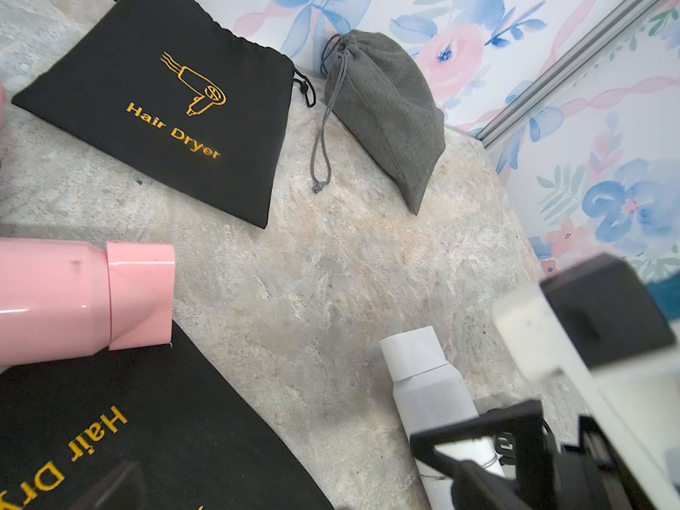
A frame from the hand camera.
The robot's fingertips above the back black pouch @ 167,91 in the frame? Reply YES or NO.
NO.
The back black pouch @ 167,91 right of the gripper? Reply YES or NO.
NO.
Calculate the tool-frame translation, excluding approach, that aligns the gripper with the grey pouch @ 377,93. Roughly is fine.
In the gripper frame, pointing the fingers straight at the grey pouch @ 377,93 calls for a shift of 10 centimetres to the right and 11 centimetres up.
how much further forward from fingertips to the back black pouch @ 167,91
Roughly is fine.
31 centimetres from the fingertips.
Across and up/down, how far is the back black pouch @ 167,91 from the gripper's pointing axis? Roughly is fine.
Move 13 centimetres to the left and 11 centimetres up.
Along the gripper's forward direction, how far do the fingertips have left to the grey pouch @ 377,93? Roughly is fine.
Close to 40 centimetres.
